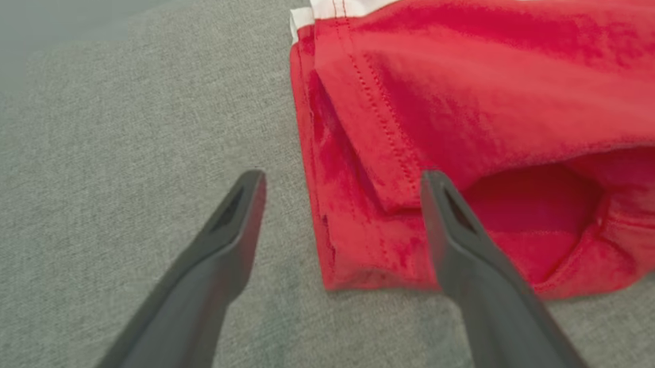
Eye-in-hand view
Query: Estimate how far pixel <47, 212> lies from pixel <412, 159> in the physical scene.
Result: 16.2 centimeters
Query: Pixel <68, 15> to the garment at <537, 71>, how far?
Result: 57.9 centimeters
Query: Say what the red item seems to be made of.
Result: It seems to be made of soft fabric.
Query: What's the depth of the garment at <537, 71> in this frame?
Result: 14.6 centimeters
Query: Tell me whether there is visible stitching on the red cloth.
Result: Yes, there is.
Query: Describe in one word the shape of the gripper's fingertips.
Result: Rounded
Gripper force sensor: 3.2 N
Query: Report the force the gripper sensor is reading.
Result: The gripper force sensor reads 3.2 N.
